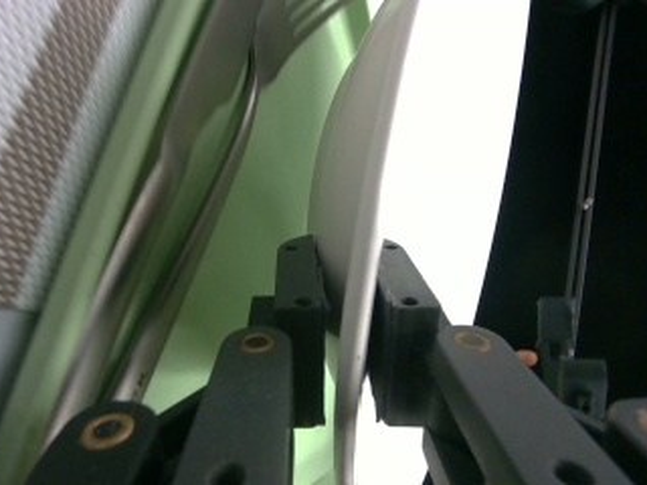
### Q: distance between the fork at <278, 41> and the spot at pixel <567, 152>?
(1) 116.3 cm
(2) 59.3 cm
(1) 116.3 cm

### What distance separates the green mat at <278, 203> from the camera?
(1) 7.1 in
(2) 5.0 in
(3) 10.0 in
(1) 7.1 in

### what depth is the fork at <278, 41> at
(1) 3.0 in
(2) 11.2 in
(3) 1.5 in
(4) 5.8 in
(4) 5.8 in

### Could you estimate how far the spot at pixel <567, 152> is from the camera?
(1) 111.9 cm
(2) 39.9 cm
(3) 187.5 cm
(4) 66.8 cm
(1) 111.9 cm

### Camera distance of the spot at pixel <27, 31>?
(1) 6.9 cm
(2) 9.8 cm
(1) 6.9 cm

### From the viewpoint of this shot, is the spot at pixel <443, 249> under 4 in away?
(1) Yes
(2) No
(2) No

